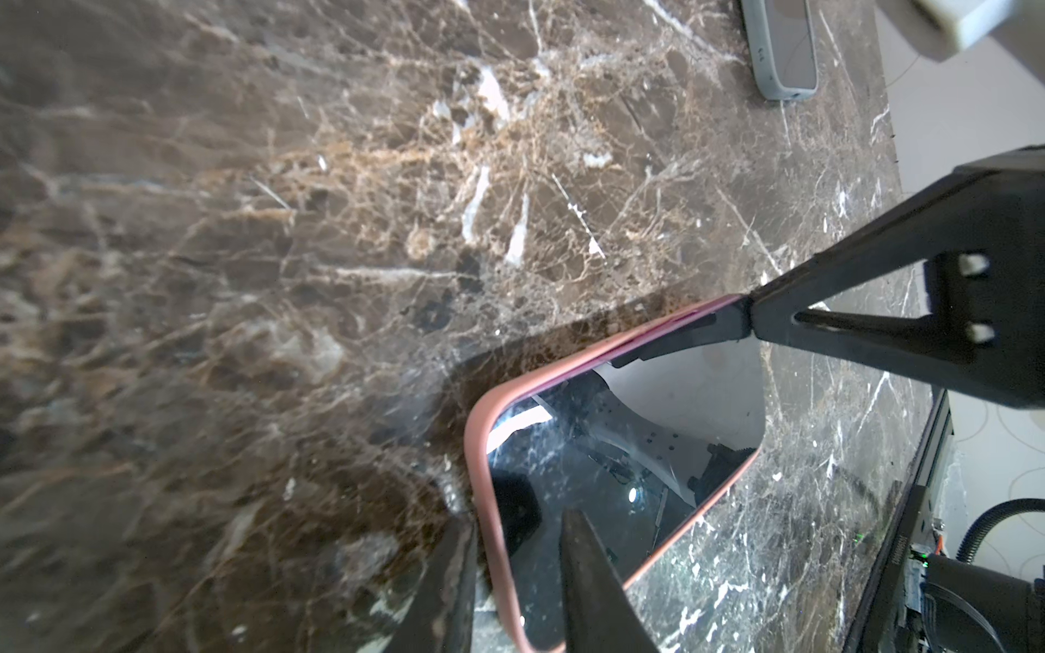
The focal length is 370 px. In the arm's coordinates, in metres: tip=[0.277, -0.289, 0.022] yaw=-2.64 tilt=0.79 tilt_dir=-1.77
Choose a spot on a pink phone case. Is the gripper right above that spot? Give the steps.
Pink phone case: pixel (480, 452)
Going straight down, the gripper lands at: (514, 538)
Offset right in the image ≈ -0.011 m
Offset up in the image ≈ 0.022 m
Image right, in the arm's axes = (cos(yaw), sin(yaw)) = (cos(-2.64), sin(-2.64)) = (-0.877, -0.481)
Image up, in the arm's axes = (-sin(yaw), cos(yaw)) = (0.481, -0.877)
Move = offset right × image right + offset up × image up = -0.011 × (-0.877, -0.481) + 0.022 × (0.481, -0.877) = (0.020, -0.014) m
Target = tip + move = (0.277, -0.289) + (0.020, -0.014) = (0.297, -0.303) m
Length of the move = √(0.020² + (-0.014)²) = 0.024 m
Lined up (within 0.02 m)? 0.024 ≥ 0.02, so no
